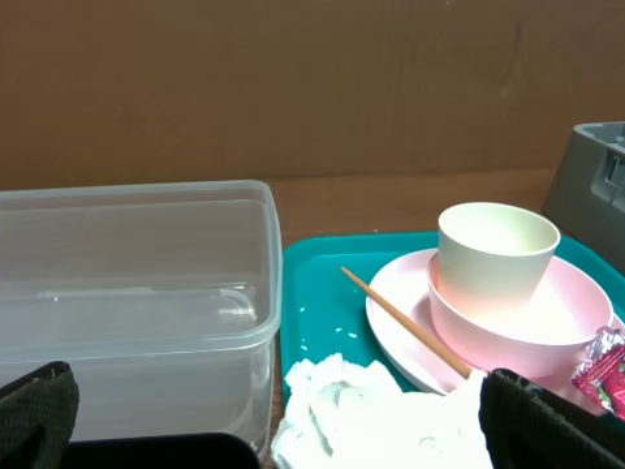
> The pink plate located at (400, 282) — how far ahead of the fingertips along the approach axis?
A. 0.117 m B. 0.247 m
B
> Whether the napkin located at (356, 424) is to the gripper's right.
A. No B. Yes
B
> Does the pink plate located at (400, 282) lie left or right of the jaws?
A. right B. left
A
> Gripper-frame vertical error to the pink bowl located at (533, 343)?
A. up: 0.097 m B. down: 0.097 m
B
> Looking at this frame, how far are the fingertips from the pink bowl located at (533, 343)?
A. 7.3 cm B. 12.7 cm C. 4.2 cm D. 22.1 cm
D
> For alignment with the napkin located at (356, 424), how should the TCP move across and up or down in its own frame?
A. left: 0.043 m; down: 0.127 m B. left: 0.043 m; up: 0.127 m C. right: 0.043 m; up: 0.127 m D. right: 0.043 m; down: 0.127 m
D
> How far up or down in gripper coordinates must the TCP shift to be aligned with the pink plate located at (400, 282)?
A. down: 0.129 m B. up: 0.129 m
A
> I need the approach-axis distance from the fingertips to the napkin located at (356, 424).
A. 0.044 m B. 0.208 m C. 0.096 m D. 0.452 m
C
